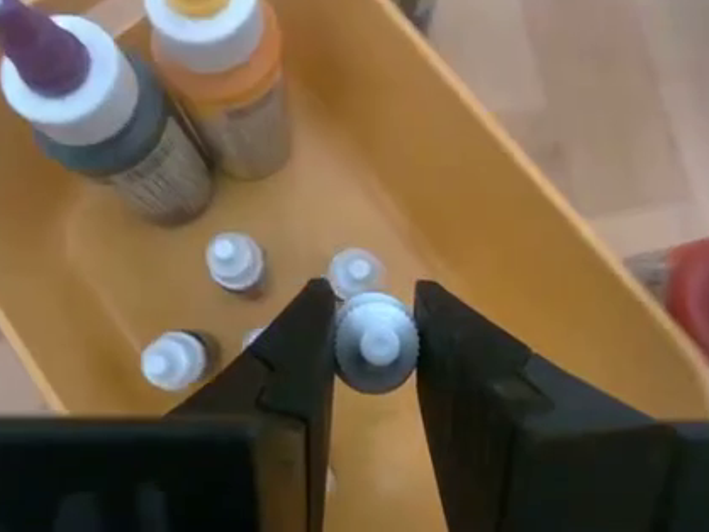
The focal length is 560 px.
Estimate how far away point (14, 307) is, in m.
0.165
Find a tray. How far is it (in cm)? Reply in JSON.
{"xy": [409, 182], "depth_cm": 19.5}
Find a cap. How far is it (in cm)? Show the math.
Pixel: (43, 48)
Endpoints: (10, 60), (52, 18)
Apparent span = sqrt((52 - 10)**2 + (60 - 18)**2) = 59 px
Physical span ~ 1.2 cm
Depth = focal length * physical span / apparent span = 560 * 1.2 / 59 = 11.4 cm
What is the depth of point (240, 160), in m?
0.197
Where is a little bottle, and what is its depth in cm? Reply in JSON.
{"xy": [80, 90], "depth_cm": 12.3}
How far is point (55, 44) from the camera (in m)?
0.114
